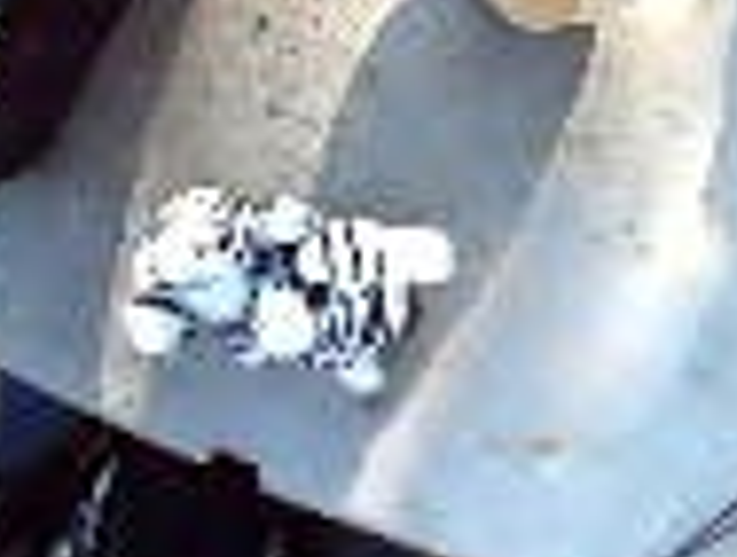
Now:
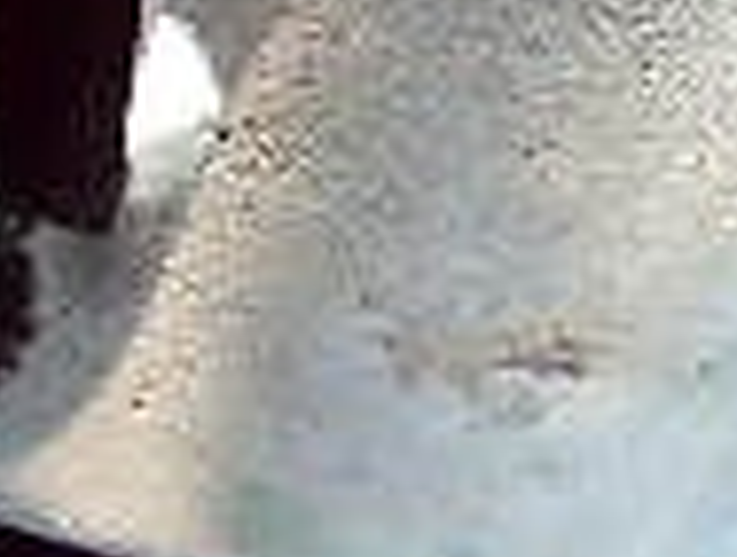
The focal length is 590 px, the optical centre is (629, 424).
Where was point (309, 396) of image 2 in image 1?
[452, 456]
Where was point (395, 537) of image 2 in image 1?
[475, 518]
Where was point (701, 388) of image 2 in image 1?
[609, 460]
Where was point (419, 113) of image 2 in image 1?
[500, 363]
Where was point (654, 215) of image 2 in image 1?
[584, 393]
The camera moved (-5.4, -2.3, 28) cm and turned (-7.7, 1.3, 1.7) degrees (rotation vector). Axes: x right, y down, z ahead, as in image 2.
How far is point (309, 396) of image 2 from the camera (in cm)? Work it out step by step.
Match in image 1: (452, 456)
Lens distortion: too large to triangulate
Estimated depth ≈ 15.5 cm
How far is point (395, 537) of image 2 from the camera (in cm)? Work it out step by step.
Match in image 1: (475, 518)
Lens distortion: too large to triangulate
Estimated depth ≈ 19.7 cm
